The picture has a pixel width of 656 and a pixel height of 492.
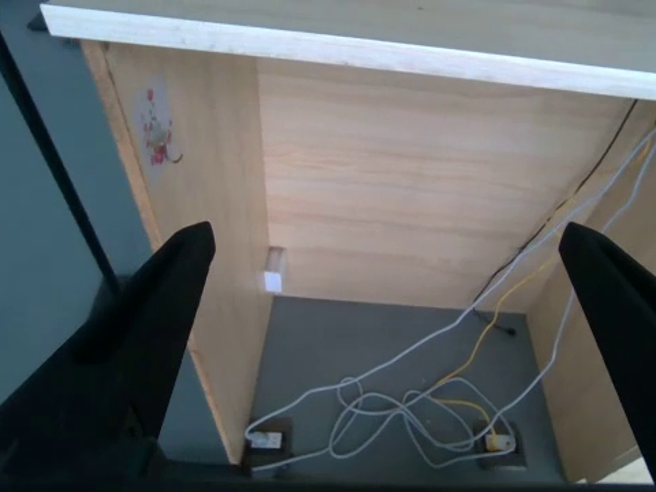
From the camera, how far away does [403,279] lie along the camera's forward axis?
1.275 meters

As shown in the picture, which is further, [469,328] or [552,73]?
[469,328]

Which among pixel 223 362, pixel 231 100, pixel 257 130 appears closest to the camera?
pixel 231 100

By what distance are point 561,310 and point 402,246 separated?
444 mm

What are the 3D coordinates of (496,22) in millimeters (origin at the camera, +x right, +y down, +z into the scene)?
(115, -151, 309)

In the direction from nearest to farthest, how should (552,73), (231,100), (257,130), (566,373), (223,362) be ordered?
(552,73)
(231,100)
(223,362)
(257,130)
(566,373)

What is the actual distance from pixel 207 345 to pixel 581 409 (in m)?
0.874

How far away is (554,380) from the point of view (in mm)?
1165

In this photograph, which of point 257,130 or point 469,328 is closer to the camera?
point 257,130

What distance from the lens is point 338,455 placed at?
1096 millimetres

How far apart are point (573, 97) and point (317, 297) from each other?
2.721 ft

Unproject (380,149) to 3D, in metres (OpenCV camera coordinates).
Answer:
(0.113, -0.200, 0.965)

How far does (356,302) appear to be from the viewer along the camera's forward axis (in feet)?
4.450

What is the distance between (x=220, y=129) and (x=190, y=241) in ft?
1.903

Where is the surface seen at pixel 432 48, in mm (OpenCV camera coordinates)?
(57, -107, 250)

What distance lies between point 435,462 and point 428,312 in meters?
0.413

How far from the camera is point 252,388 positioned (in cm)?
112.2

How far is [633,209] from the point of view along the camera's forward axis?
0.916m

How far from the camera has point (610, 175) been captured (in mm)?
945

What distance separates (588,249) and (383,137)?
2.845 ft

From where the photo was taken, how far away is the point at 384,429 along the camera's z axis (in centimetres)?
113.1

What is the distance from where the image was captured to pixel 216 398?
785mm

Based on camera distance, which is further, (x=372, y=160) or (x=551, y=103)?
(x=372, y=160)
